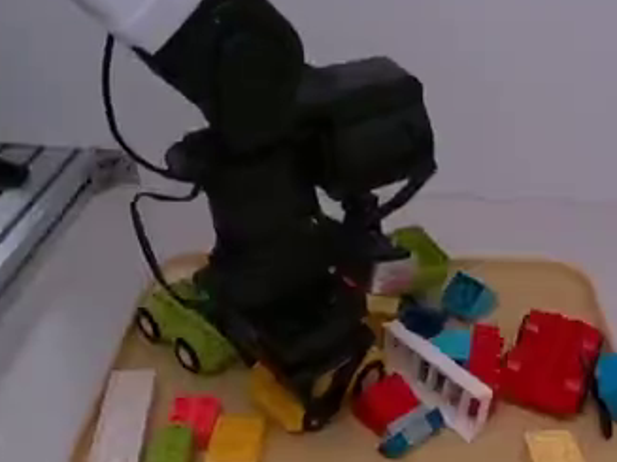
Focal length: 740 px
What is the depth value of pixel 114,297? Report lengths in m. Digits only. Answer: 0.647
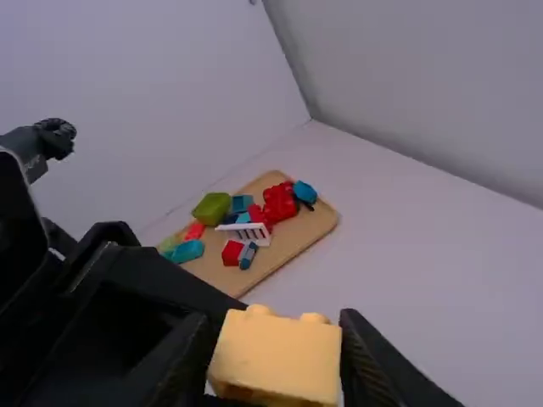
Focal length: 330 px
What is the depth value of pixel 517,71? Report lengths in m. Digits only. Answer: 0.354
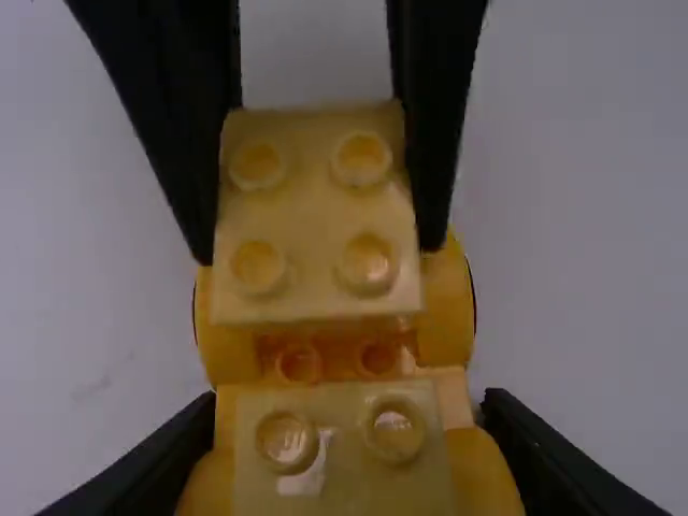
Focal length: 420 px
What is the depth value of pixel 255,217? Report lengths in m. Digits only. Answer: 0.068
